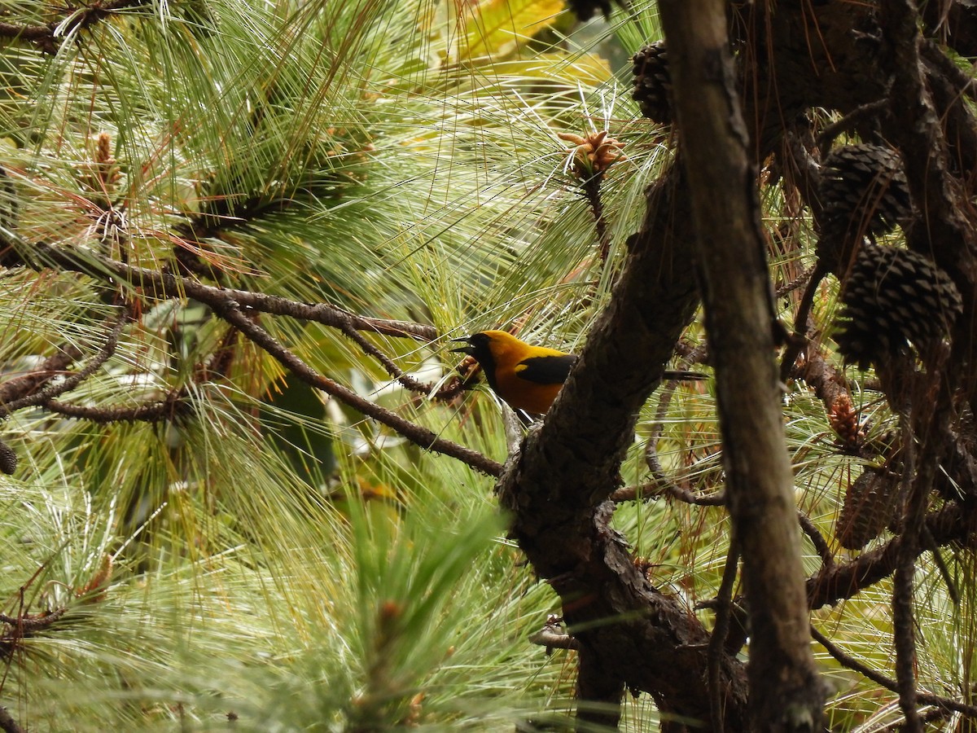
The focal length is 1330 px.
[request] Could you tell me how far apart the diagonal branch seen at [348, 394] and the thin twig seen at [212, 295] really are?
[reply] 14cm
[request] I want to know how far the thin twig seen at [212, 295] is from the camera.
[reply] 111cm
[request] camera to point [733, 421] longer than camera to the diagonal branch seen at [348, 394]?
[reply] nope
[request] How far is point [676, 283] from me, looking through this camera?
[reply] 80cm
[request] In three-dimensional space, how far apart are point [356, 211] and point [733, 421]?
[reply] 73cm
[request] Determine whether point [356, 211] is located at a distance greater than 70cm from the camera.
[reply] yep
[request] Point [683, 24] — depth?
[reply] 59cm
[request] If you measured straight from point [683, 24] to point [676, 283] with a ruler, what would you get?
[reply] 24cm
